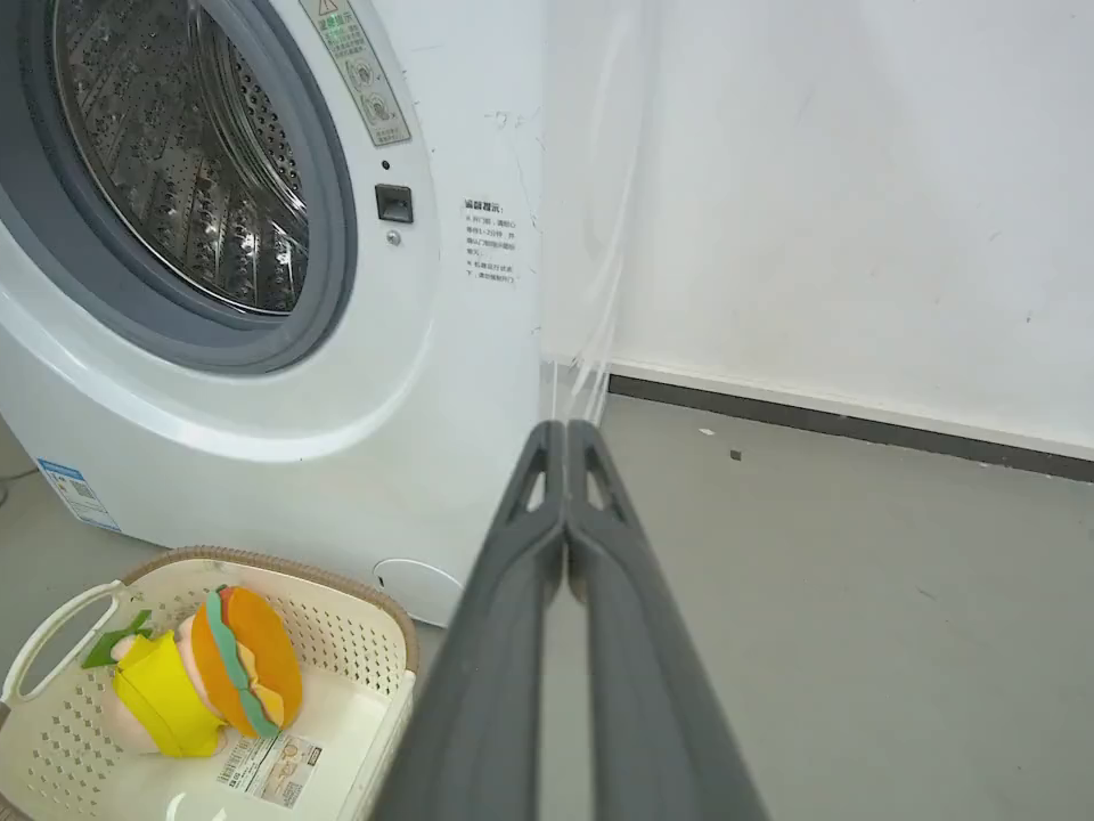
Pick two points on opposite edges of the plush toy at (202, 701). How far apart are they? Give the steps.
True size ≈ 12.5 cm
Edges: (179, 624), (217, 750)
Apparent size = √((217 − 179)² + (750 − 624)²) = 132 px
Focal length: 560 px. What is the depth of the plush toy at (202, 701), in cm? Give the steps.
Distance from the camera = focal length × true size ÷ apparent size = 560 × 12.5 ÷ 132 = 53.0 cm
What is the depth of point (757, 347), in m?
0.877
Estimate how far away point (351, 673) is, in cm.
57.4
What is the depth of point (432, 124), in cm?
29.3
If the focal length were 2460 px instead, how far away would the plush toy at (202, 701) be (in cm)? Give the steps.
Distance from the camera = focal length × true size ÷ apparent size = 2460 × 12.5 ÷ 132 = 233.0 cm
